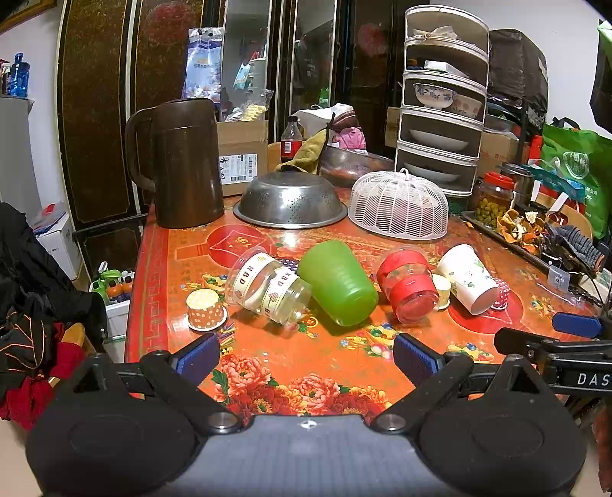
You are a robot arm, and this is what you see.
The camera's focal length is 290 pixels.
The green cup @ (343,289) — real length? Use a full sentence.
The longest side of the green cup @ (343,289) is approximately 0.100 m.
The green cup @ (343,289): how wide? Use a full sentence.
From the image, the width of the green cup @ (343,289) is estimated at 0.061 m.
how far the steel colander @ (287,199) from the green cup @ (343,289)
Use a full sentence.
The straight-line distance between the steel colander @ (287,199) and the green cup @ (343,289) is 0.311 m.
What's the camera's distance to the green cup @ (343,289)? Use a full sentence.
Seen from the camera, the green cup @ (343,289) lies at a depth of 0.288 m.
